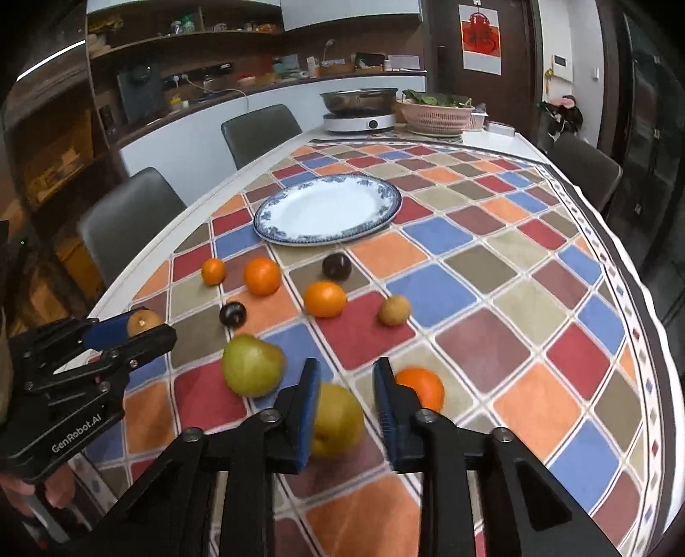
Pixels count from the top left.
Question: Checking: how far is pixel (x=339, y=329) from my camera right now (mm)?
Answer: 230 mm

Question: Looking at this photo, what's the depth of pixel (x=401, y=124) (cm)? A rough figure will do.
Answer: 82 cm

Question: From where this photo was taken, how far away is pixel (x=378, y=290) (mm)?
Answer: 257 mm

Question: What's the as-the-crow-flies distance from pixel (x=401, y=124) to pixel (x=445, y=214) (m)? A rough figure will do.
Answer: 0.71 m

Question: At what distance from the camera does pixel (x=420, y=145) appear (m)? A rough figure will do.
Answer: 0.59 m

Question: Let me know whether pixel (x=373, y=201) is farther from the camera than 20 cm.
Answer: yes

